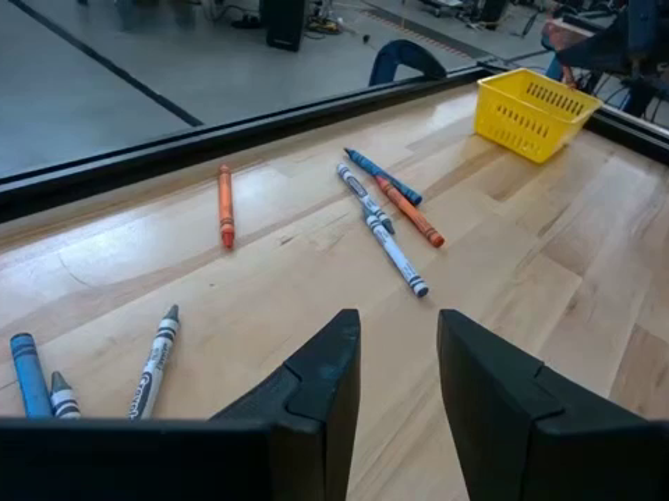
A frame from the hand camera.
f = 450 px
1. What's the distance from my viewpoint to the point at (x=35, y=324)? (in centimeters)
22.0 cm
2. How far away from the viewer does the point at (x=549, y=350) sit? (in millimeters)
269 mm
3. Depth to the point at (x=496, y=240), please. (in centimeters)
35.3 cm
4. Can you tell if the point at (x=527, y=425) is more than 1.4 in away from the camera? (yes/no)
yes
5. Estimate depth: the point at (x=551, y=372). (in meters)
0.070 m
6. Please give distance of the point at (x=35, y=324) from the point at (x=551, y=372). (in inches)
9.1 in
